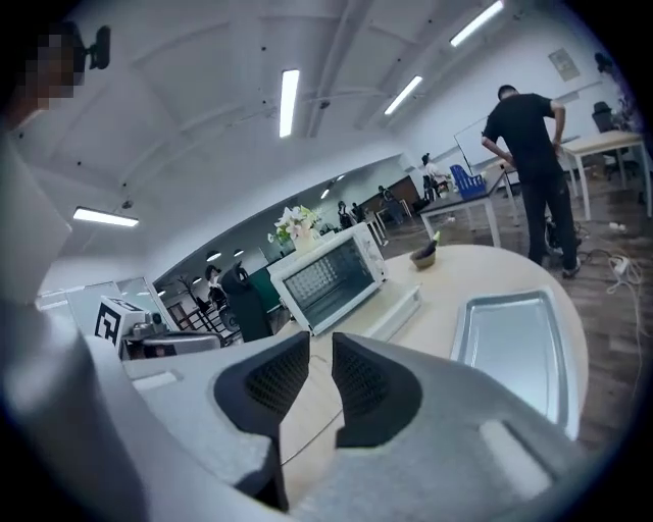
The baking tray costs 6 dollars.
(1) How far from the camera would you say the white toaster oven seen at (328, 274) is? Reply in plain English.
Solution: It's 2.7 feet away.
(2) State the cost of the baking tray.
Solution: 6 dollars
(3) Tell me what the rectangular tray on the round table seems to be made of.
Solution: It seems to be made of shiny silver metal.
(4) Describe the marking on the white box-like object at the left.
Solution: It has a black and white square marker pattern on it.
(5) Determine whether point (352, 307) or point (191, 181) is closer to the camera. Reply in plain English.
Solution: Point (352, 307) is closer.
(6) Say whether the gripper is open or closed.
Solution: The gripper is open, with a gap between its two black jaws.
